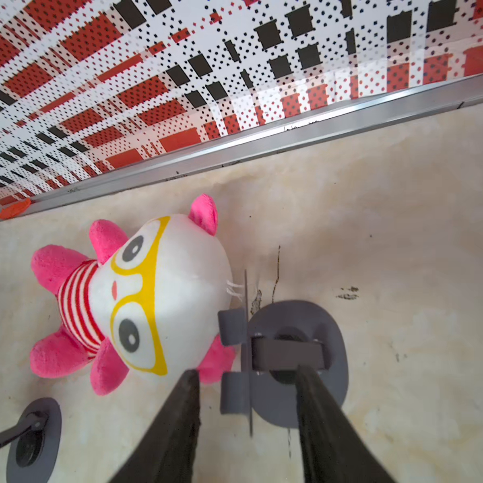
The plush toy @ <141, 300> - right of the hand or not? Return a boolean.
false
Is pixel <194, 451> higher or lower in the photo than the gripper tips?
lower
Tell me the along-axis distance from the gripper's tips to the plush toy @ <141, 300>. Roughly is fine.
approximately 3in
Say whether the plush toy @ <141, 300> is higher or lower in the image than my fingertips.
higher
